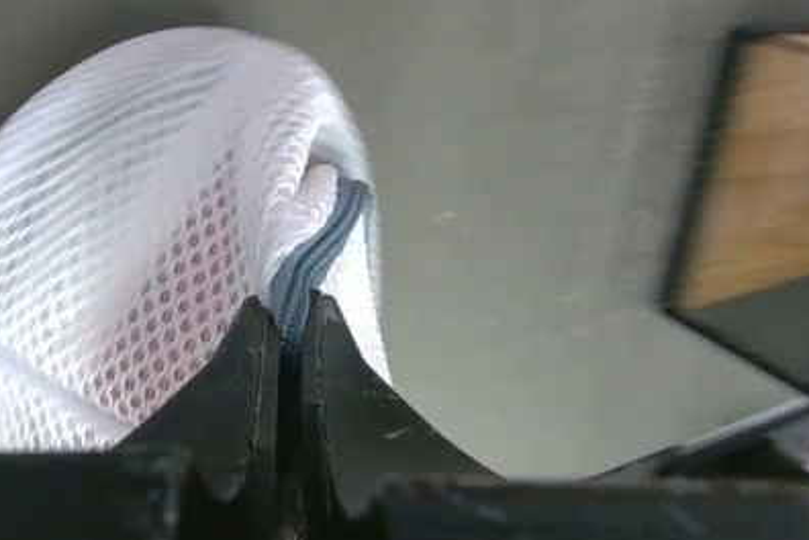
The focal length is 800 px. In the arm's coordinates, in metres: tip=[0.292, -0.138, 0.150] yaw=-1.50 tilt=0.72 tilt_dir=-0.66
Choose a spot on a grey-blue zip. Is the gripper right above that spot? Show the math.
Grey-blue zip: at (315, 252)
Going straight down, the gripper lands at: (191, 232)
Error right in the image ≈ 0.004 m
Error up in the image ≈ 0.014 m, after correcting for the viewing angle (in raw pixels, the point is below the landing spot)
Image right, in the arm's axes = (cos(yaw), sin(yaw)) = (cos(-1.50), sin(-1.50)) = (0.071, -0.997)
Image up, in the arm's axes = (-sin(yaw), cos(yaw)) = (0.997, 0.071)
Move = error right * image right + error up * image up = 0.004 * (0.071, -0.997) + 0.014 * (0.997, 0.071) = (0.014, -0.003) m
Goal = tip + move = (0.292, -0.138) + (0.014, -0.003) = (0.306, -0.141) m
Length of the move = sqrt(0.014^2 + (-0.003)^2) = 0.014 m
Lined up (within 0.02 m)? 0.014 < 0.02, so yes
